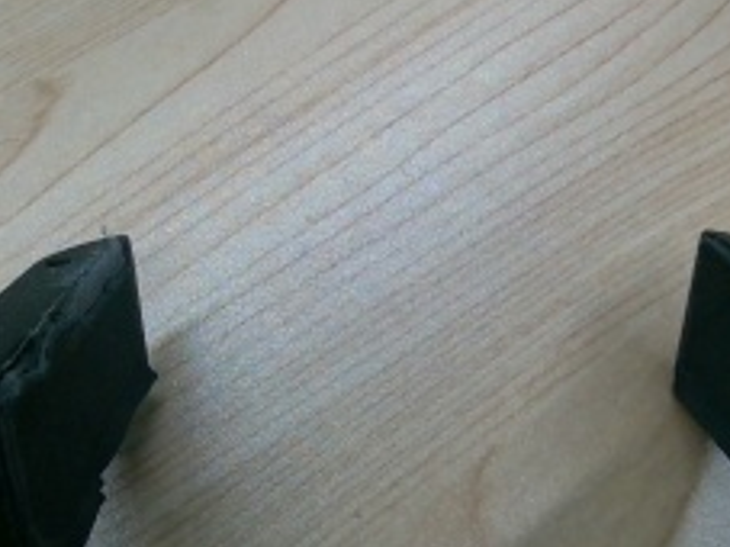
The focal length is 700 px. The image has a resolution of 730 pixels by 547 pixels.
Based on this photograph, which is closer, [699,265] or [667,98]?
[699,265]

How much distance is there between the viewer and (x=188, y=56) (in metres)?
0.13

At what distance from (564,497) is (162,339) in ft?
0.20

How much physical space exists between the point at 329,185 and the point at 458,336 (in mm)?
33

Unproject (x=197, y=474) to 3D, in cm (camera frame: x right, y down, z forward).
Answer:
(-2.3, 2.8, 9.6)

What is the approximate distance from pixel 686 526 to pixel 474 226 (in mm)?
53

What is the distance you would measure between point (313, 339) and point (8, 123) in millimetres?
68

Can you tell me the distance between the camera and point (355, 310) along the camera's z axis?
10.7cm

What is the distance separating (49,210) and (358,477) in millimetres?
66

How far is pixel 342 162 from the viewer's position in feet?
0.39

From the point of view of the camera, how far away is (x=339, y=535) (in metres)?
0.09

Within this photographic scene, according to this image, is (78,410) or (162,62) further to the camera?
(162,62)

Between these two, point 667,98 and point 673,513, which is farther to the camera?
point 667,98

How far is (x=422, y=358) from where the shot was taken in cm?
10.3

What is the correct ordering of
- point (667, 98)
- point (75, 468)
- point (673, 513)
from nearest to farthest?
point (75, 468) → point (673, 513) → point (667, 98)

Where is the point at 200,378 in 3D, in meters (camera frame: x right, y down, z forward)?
(-0.024, 0.015, 0.102)

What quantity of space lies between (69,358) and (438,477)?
0.167ft

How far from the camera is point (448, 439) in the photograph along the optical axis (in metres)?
0.10

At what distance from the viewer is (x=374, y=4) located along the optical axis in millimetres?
135

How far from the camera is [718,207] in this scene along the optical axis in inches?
4.52

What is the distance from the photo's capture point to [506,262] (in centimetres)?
11.0

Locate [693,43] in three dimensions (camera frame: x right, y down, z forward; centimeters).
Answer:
(6.1, -4.3, 13.1)

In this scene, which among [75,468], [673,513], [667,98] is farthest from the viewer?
[667,98]
